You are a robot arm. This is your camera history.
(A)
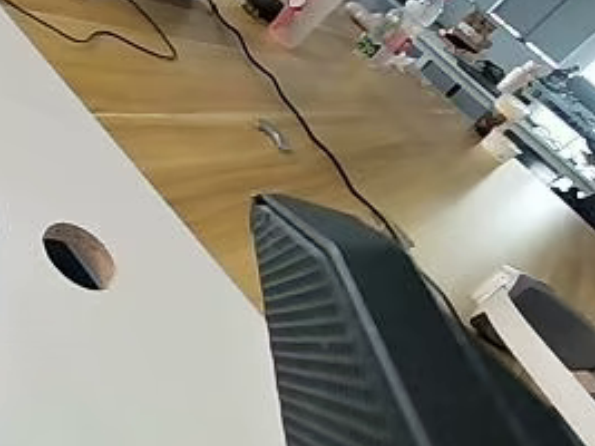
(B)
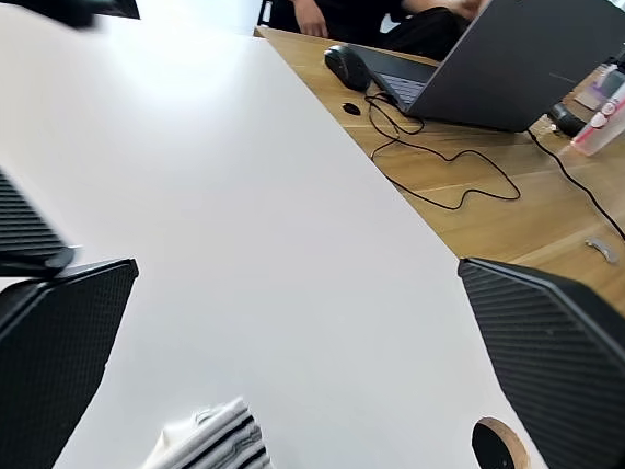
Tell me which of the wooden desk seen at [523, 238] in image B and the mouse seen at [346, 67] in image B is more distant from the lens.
mouse
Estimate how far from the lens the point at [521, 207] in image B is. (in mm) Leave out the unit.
508
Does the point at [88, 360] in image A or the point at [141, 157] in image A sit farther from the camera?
point at [141, 157] in image A
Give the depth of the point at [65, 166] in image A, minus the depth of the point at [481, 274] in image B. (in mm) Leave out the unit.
323
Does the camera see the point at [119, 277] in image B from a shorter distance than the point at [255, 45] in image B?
Yes.
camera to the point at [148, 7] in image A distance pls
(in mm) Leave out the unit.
743
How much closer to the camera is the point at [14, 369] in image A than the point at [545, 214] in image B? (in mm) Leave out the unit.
244
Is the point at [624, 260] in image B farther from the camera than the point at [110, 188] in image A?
Yes.
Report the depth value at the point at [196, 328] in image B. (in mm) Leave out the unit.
216
